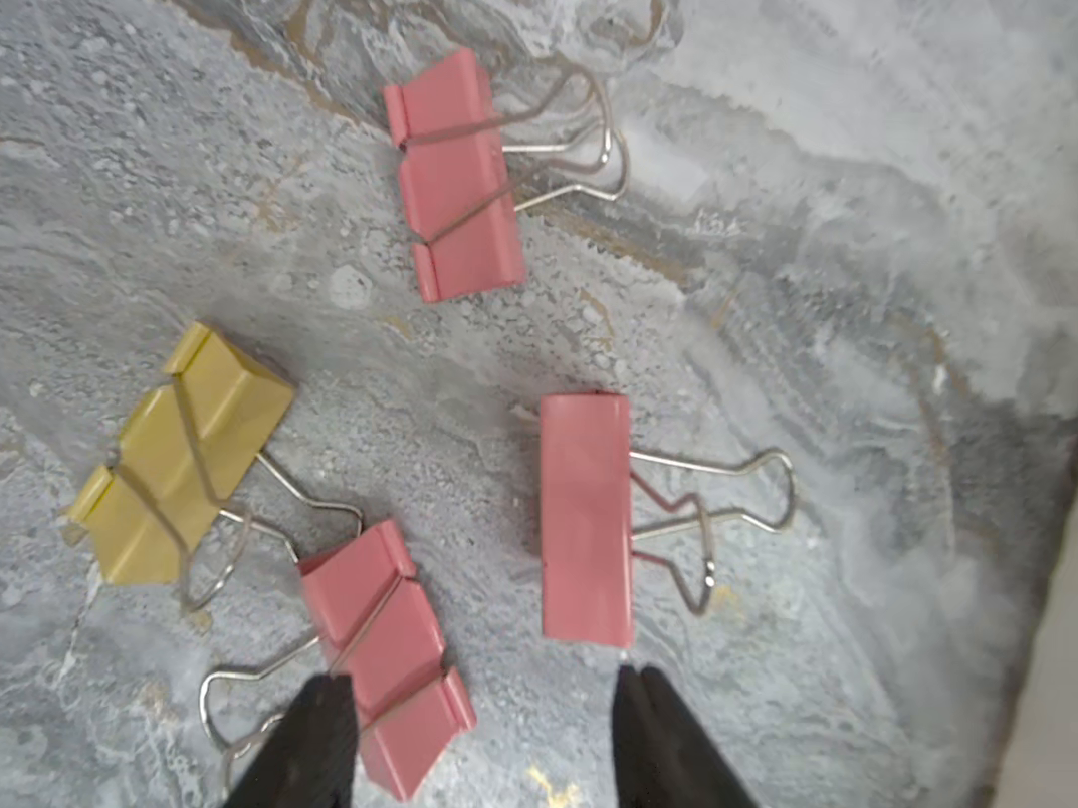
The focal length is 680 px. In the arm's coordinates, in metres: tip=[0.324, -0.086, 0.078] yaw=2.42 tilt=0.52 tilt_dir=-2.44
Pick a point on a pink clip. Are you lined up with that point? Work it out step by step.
Pink clip: pixel (383, 641)
Where the gripper would land: (459, 545)
Offset right in the image ≈ -0.017 m
Offset up in the image ≈ -0.015 m
Image right, in the arm's axes = (cos(yaw), sin(yaw)) = (cos(2.42), sin(2.42)) = (-0.751, 0.661)
Image up, in the arm's axes = (-sin(yaw), cos(yaw)) = (-0.661, -0.751)
Move = offset right × image right + offset up × image up = -0.017 × (-0.751, 0.661) + (-0.015) × (-0.661, -0.751) = (0.023, 0.000) m
Target = tip + move = (0.324, -0.086) + (0.023, 0.000) = (0.347, -0.086) m
Distance to move = √(0.023² + 0.000²) = 0.023 m
Lined up (within 0.02 m)? 0.023 ≥ 0.02, so no
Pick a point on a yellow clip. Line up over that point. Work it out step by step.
Yellow clip: pixel (142, 508)
Where the gripper would land: (459, 545)
Offset right in the image ≈ -0.067 m
Offset up in the image ≈ 0.014 m
Image right, in the arm's axes = (cos(yaw), sin(yaw)) = (cos(2.42), sin(2.42)) = (-0.751, 0.661)
Image up, in the arm's axes = (-sin(yaw), cos(yaw)) = (-0.661, -0.751)
Move = offset right × image right + offset up × image up = -0.067 × (-0.751, 0.661) + 0.014 × (-0.661, -0.751) = (0.041, -0.055) m
Target = tip + move = (0.324, -0.086) + (0.041, -0.055) = (0.365, -0.141) m
Distance to move = √(0.041² + (-0.055)²) = 0.069 m
Lined up before moving (within 0.02 m)? 0.069 ≥ 0.02, so no
